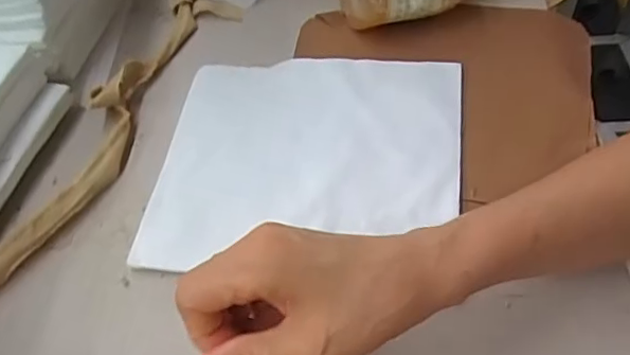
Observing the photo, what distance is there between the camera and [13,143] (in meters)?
0.42

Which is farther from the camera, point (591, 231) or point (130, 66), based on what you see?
point (130, 66)

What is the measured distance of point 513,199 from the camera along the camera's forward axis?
0.31m

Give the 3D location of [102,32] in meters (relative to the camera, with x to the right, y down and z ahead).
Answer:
(-0.188, -0.128, 0.527)

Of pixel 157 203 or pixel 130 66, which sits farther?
pixel 130 66

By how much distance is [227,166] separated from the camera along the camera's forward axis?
411 millimetres

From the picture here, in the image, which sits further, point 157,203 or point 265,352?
point 157,203

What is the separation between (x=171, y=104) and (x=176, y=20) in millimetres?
93

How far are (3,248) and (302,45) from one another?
272 millimetres

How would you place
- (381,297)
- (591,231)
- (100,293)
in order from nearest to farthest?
(381,297)
(591,231)
(100,293)

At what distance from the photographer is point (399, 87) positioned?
1.462 ft

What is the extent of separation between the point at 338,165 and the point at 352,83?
7.7 cm

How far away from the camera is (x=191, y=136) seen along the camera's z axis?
42.3 cm

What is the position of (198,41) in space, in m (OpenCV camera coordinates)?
(-0.100, -0.117, 0.514)

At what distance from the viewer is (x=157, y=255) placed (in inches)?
14.92

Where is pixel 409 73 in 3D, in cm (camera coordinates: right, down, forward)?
(7.1, -7.9, 45.4)

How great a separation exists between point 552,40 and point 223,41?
27.2 centimetres

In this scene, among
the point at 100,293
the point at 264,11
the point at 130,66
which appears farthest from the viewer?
the point at 264,11

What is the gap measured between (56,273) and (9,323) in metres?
0.04

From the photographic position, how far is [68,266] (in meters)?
0.39

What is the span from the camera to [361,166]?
0.41m

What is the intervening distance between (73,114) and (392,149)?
251 millimetres

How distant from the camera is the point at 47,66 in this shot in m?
0.46
